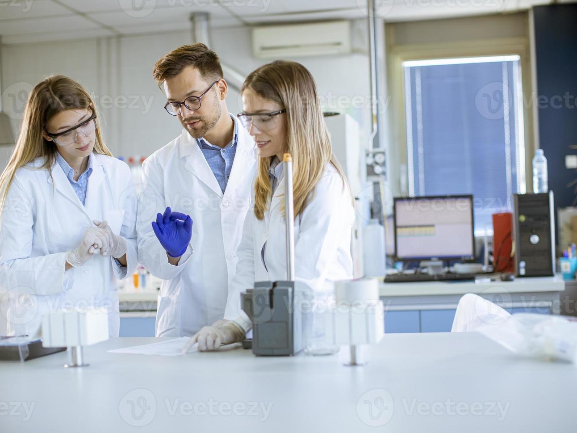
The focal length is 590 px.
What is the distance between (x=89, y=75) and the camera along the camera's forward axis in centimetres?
559

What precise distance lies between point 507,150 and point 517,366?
4587mm

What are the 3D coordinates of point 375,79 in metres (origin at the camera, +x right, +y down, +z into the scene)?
(0.59, -0.94, 4.05)

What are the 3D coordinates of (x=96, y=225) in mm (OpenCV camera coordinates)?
(-562, 26, 1730)

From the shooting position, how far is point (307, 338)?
45.9 inches

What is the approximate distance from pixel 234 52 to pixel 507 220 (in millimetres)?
3000

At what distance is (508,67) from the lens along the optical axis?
17.2 ft

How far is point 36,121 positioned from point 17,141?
0.52 feet

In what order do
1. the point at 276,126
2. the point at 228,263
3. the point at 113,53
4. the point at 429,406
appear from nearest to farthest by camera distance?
1. the point at 429,406
2. the point at 276,126
3. the point at 228,263
4. the point at 113,53

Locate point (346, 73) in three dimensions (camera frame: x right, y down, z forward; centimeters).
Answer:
(51, -125, 518)

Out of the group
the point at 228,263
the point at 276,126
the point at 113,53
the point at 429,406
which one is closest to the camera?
the point at 429,406

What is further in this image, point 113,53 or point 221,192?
point 113,53

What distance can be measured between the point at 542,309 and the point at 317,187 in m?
2.06

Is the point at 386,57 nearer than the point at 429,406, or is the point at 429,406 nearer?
the point at 429,406

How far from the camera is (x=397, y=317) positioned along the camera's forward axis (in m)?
3.08

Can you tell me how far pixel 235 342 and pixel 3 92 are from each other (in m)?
5.25

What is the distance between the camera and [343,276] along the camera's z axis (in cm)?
150

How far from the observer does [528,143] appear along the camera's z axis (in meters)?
5.13

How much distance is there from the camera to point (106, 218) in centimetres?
191

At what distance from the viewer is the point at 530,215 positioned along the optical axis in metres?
3.19

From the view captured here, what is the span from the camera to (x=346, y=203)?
150 cm

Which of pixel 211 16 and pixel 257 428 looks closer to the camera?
pixel 257 428

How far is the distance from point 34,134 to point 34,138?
0.01m
